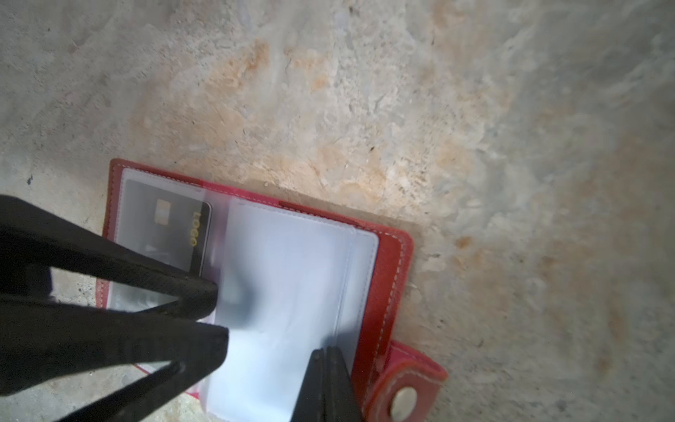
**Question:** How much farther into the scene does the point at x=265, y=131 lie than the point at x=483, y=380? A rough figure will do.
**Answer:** 2 centimeters.

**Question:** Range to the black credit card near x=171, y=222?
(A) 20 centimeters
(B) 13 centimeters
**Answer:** B

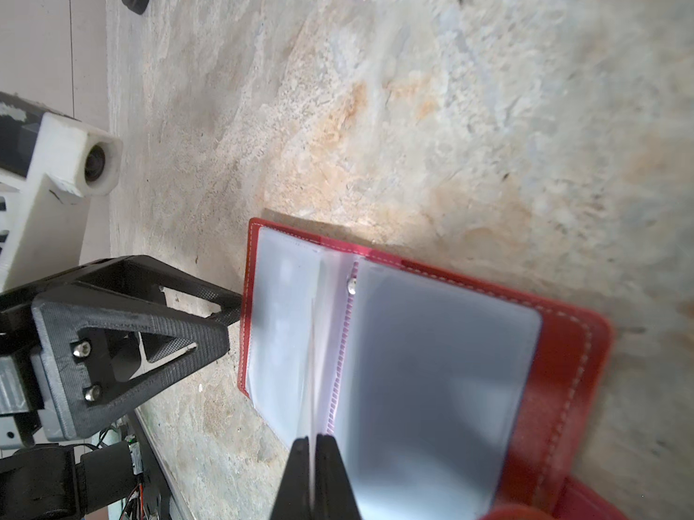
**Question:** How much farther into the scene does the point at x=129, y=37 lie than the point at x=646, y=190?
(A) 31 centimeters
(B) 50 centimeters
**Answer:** A

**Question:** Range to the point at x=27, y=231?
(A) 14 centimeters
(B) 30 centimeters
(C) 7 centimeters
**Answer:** A

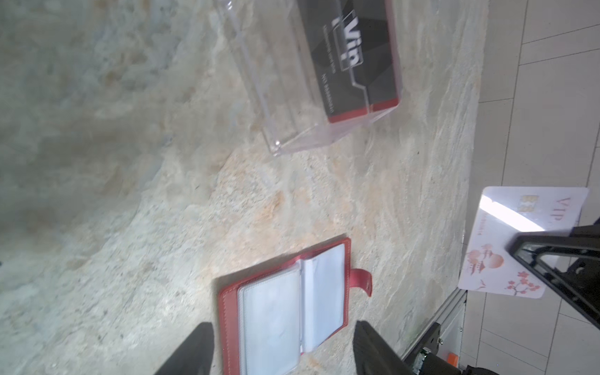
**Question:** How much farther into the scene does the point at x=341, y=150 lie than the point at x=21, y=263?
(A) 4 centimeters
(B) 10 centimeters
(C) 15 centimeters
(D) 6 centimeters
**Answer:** C

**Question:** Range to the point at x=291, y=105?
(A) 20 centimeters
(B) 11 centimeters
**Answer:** A

